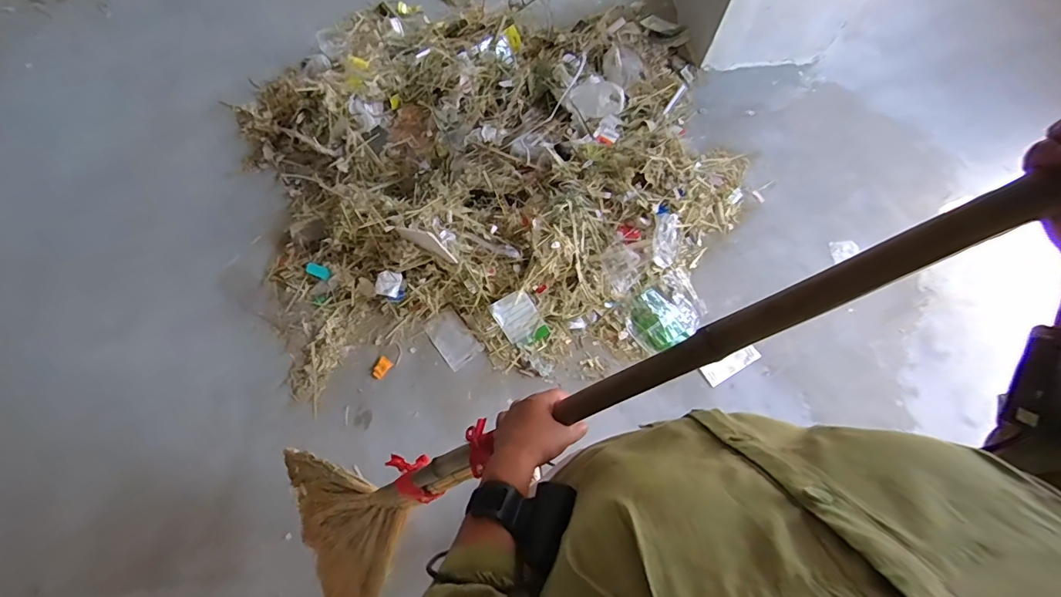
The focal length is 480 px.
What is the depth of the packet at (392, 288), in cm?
134.2
